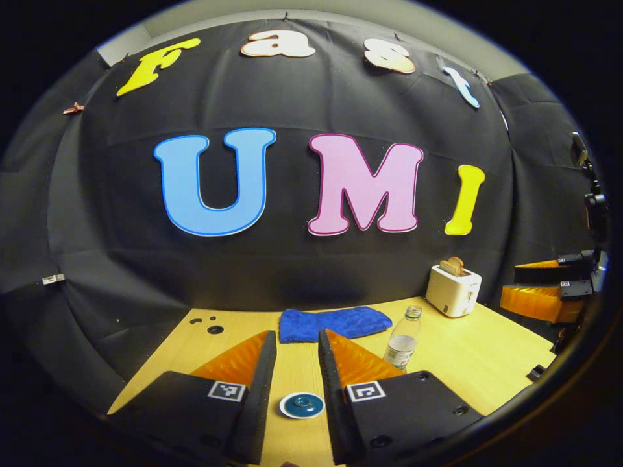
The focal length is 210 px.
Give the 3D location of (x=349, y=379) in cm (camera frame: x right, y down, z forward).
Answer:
(1.9, 7.7, 7.4)

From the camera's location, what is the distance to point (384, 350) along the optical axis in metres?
0.493

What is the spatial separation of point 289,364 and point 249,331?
214mm

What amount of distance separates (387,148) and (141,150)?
731 mm

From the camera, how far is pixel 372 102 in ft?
1.670

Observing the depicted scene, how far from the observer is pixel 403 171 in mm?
589

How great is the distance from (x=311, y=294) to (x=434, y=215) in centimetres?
54.3

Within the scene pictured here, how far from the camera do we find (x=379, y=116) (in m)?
0.525

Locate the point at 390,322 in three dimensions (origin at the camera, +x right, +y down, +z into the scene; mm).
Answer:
(261, 320, 589)

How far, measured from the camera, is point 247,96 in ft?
1.463

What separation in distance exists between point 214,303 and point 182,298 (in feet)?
0.423

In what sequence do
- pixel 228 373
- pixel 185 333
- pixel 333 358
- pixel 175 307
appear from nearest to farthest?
pixel 228 373, pixel 333 358, pixel 185 333, pixel 175 307

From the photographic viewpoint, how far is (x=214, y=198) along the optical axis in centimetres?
51.6

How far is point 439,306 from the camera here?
66.3 centimetres

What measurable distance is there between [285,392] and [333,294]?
1.389 feet

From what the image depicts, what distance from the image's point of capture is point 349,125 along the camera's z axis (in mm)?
522

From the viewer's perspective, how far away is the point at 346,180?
572 millimetres

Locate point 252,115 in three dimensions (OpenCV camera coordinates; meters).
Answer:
(-0.151, -0.365, 0.467)

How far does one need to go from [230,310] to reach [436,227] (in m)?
0.847

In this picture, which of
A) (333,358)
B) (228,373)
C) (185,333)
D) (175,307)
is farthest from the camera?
(175,307)

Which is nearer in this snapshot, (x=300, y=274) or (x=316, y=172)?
(x=316, y=172)

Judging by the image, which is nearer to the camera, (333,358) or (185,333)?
(333,358)
